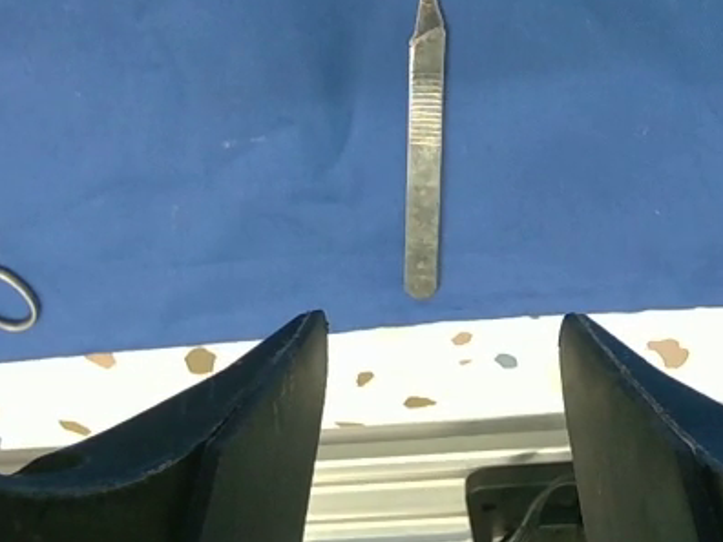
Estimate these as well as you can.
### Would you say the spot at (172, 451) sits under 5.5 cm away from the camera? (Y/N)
N

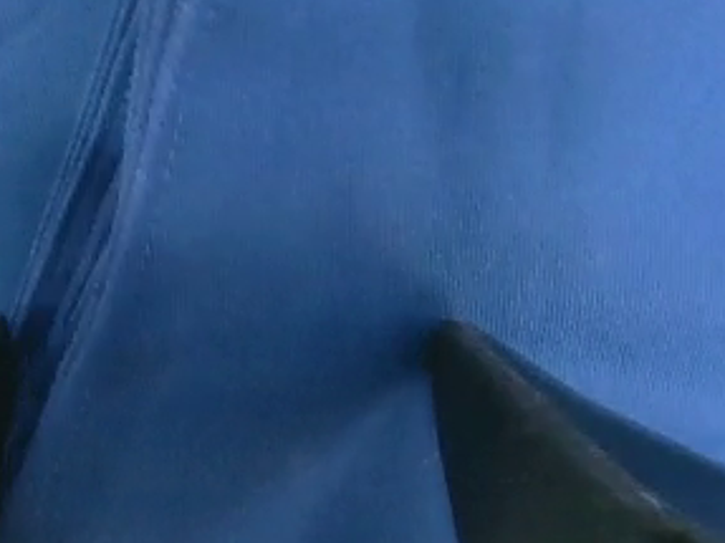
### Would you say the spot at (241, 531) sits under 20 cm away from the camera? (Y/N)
Y

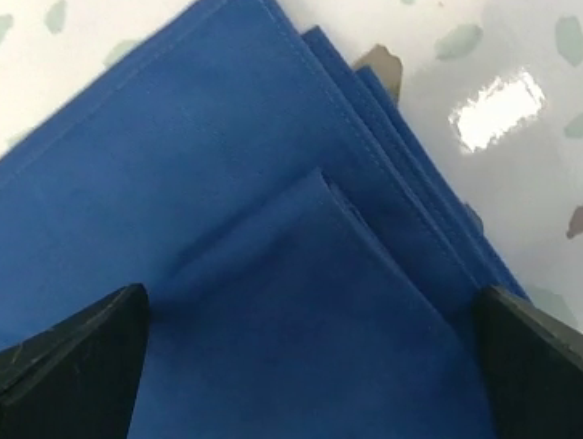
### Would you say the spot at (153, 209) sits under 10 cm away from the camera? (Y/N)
N

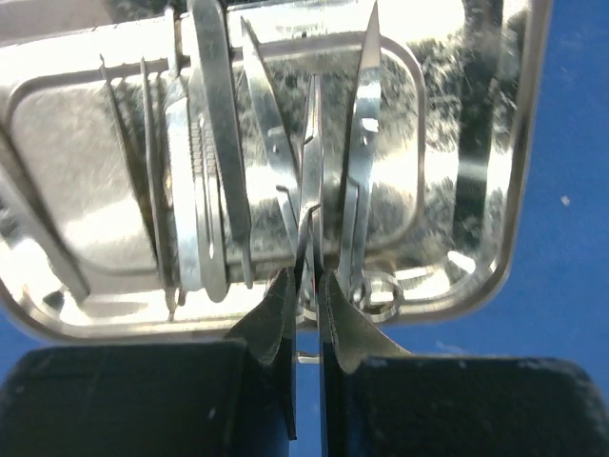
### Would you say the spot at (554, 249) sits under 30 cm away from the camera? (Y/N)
Y

